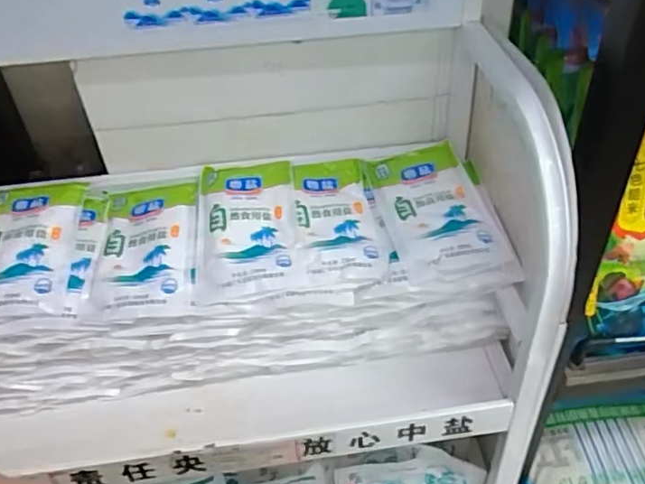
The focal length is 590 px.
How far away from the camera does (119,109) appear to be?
0.65m

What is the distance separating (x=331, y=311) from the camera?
1.966 feet

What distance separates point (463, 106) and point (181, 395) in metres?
0.46

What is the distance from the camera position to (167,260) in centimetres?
60.6

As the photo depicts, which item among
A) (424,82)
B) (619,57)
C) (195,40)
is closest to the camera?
(619,57)

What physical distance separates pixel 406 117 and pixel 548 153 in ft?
0.69

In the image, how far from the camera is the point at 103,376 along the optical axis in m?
0.62

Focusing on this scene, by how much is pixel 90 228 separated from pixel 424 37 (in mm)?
419

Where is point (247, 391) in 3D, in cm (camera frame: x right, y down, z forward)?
(-8.0, 16.1, 64.4)

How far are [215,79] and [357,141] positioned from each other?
0.609 ft

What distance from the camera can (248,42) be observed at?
59.8 cm

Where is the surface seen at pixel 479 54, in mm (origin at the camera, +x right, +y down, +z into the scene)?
(171, -205, 630)

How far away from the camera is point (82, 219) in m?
0.66

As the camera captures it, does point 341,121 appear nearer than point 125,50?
No

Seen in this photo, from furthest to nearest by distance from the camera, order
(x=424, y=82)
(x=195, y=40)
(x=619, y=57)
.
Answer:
(x=424, y=82)
(x=195, y=40)
(x=619, y=57)

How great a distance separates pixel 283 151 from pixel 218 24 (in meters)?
0.18

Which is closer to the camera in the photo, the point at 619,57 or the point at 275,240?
the point at 619,57

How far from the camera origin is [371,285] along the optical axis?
59.3cm

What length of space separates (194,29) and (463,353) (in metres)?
0.45

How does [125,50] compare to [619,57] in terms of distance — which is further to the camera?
[125,50]

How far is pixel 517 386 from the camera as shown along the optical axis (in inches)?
22.87

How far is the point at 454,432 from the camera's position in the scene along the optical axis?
0.61 metres

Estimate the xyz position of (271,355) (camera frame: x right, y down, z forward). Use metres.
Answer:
(-0.054, 0.120, 0.631)
